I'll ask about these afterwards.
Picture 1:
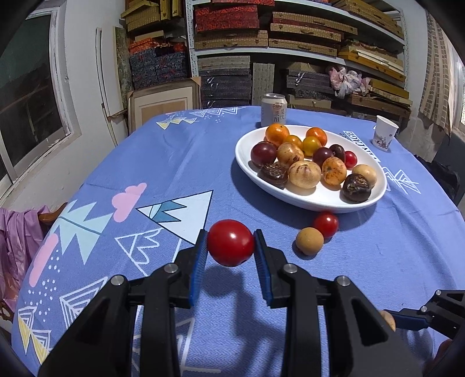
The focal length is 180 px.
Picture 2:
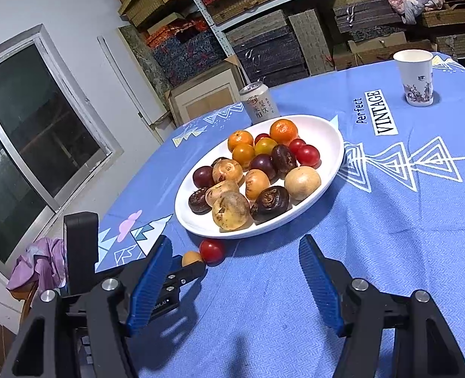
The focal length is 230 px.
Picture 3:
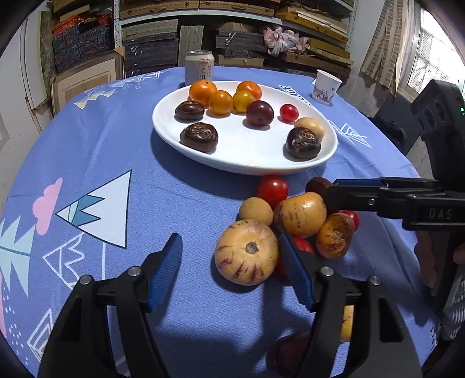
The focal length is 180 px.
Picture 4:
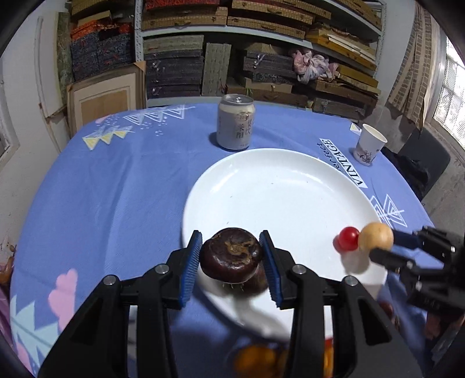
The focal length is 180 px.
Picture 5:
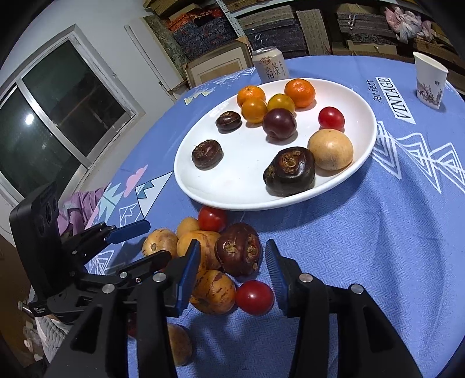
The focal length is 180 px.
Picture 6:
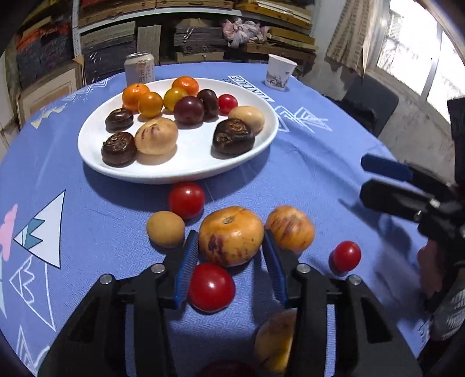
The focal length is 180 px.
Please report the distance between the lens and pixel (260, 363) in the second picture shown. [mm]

155 millimeters

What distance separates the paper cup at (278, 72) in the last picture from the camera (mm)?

351 millimeters

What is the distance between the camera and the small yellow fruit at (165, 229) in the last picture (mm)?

117 millimeters

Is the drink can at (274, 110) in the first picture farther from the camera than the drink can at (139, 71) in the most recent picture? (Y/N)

Y

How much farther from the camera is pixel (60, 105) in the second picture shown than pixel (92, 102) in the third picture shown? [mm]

841 millimeters

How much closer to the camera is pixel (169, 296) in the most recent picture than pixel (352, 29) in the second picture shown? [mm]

848 millimeters

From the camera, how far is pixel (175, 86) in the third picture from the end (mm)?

1047 millimeters

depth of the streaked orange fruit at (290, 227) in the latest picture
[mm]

118 millimeters

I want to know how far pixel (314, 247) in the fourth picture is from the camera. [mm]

189 millimeters

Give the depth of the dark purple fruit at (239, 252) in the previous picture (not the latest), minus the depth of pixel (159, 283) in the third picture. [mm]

46 millimeters

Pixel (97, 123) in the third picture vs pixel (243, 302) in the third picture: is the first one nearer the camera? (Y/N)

N

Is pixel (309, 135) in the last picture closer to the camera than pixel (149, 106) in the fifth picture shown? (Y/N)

Y

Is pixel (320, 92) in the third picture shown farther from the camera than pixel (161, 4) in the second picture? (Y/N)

N

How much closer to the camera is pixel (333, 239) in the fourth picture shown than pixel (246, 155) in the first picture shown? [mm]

95 millimeters

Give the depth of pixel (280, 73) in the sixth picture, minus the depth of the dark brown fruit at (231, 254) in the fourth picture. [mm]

248 millimeters

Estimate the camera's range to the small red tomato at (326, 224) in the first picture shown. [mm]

167 millimeters

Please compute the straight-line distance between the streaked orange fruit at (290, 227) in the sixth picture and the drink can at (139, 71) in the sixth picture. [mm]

373 millimeters

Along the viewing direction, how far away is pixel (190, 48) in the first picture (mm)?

1011 millimeters

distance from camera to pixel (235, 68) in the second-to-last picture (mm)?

1069 millimeters

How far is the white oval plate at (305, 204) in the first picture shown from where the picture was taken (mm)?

179 millimeters

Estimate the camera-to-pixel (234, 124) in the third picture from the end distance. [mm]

280 millimeters

